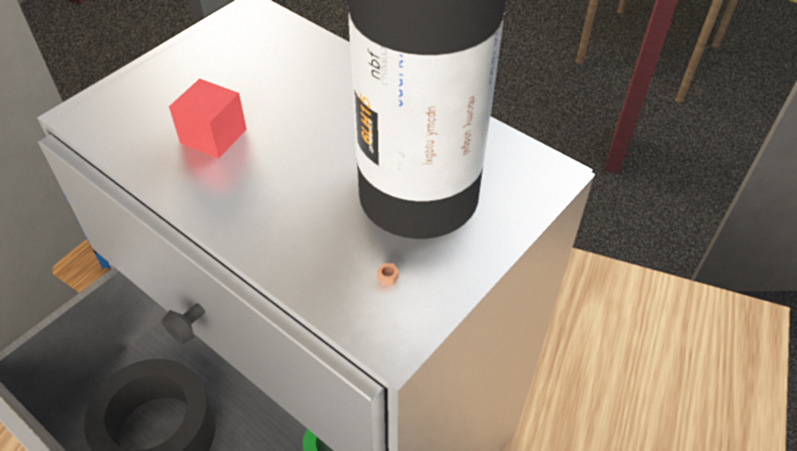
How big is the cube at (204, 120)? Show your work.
Actual size ≈ 5.8 cm
Endpoints: (182, 143), (234, 91)
Size in pixels = √((234 - 182)² + (143 - 91)²) = 74 px
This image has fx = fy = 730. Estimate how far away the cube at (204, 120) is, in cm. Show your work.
Distance from the camera = focal length · actual size / size in pixels = 730 · 5.8 / 74 = 57.2 cm
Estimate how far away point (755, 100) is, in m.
2.56
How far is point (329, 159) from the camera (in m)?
0.56
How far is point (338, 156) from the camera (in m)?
0.56
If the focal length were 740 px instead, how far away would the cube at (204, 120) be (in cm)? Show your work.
Distance from the camera = focal length · actual size / size in pixels = 740 · 5.8 / 74 = 58.0 cm
